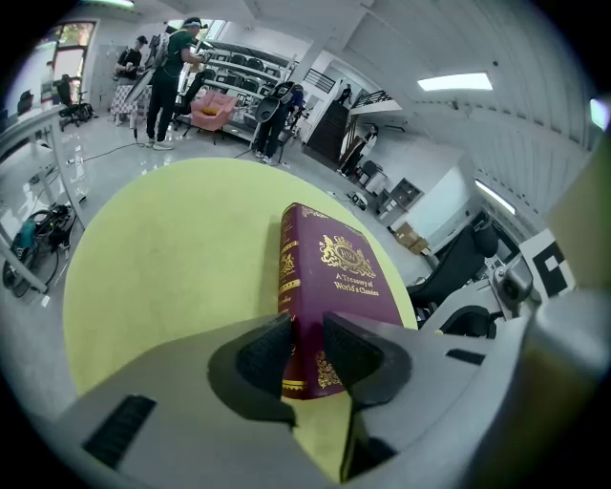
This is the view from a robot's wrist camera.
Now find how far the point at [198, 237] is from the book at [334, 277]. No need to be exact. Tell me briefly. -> I'd say 0.16 m.
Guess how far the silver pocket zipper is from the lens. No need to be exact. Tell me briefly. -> This photo doesn't show any silver pocket zipper.
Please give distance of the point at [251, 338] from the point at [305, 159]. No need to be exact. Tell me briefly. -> My estimate is 3.77 m.
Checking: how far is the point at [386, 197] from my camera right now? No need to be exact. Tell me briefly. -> I'd estimate 3.53 m.
